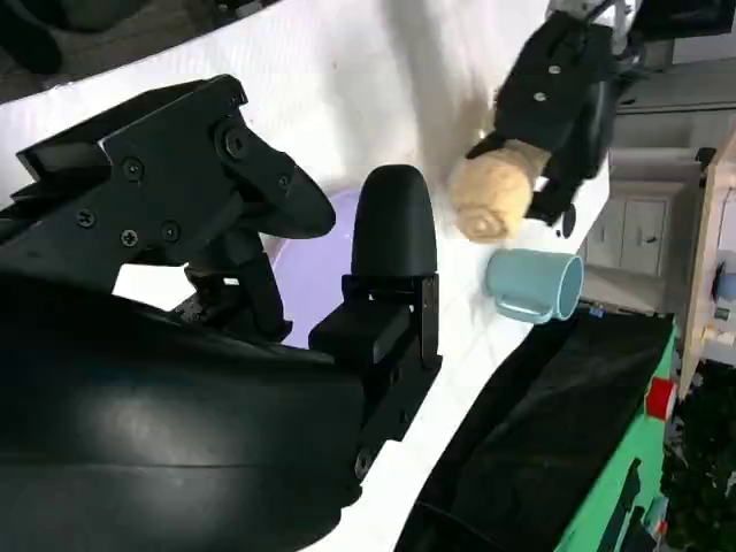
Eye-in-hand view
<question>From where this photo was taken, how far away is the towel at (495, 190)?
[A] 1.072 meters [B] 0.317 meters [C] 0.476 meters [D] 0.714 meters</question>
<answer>B</answer>
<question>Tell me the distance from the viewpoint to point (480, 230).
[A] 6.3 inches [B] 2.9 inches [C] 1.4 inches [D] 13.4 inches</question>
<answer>D</answer>
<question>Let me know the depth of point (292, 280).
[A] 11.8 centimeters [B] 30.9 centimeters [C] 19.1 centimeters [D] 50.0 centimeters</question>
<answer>B</answer>
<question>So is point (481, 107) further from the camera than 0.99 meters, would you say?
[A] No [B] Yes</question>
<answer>A</answer>
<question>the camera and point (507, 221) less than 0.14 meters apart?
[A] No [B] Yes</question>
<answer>A</answer>
